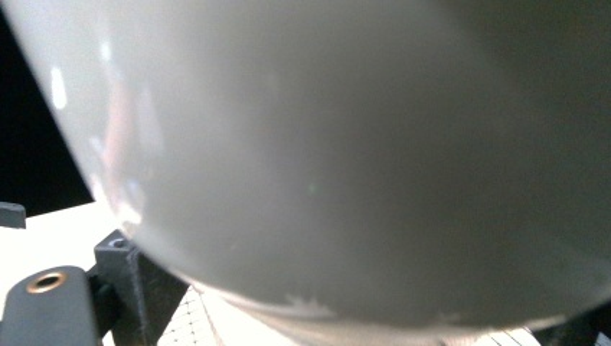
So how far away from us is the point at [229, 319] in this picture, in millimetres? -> 331 mm
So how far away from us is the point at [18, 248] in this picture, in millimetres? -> 379 mm
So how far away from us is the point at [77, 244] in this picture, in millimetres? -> 396 mm
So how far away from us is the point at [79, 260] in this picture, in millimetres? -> 375 mm
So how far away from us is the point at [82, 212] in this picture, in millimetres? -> 444 mm
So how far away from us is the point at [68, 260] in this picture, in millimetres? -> 374 mm
